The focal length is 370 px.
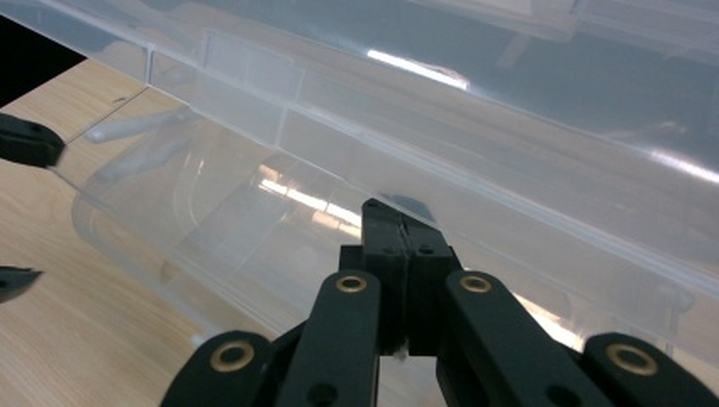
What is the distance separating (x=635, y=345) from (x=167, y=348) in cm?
29.5

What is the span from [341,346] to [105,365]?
0.291 meters

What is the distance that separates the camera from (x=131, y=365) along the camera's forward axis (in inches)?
10.47

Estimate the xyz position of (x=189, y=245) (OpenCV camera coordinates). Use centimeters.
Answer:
(-15.0, 3.7, 32.5)

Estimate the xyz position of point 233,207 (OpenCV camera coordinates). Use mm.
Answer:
(-118, 4, 345)

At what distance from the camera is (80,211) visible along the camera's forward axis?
0.343 metres

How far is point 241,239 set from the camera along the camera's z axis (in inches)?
12.85

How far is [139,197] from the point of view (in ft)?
1.161

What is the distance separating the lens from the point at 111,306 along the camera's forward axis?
0.957ft

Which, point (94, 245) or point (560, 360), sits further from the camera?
point (94, 245)

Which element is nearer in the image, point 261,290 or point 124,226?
point 261,290

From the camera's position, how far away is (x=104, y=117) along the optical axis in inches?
16.63

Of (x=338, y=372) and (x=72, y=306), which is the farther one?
(x=72, y=306)

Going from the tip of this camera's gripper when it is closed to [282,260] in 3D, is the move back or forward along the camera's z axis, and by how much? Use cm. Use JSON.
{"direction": "forward", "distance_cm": 20.1}

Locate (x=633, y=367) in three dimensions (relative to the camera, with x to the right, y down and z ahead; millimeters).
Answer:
(43, 26, 58)

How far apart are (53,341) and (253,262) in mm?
156

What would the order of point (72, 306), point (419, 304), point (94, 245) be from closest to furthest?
point (419, 304) → point (72, 306) → point (94, 245)

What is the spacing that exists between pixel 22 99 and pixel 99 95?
0.305ft

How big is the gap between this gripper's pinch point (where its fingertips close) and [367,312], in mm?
48

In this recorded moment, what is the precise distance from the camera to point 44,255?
0.320 metres

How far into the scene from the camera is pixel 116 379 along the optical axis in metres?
0.261

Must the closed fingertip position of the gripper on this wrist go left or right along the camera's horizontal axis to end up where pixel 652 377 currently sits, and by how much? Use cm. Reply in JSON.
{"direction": "right", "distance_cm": 3.5}

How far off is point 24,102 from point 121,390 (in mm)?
394

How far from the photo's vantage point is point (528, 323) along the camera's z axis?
64 millimetres

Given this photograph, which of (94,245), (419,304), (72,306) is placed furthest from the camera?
(94,245)

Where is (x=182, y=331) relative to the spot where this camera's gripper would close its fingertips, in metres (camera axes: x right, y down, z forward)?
(-0.143, 0.091, 0.167)

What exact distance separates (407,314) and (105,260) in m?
0.328
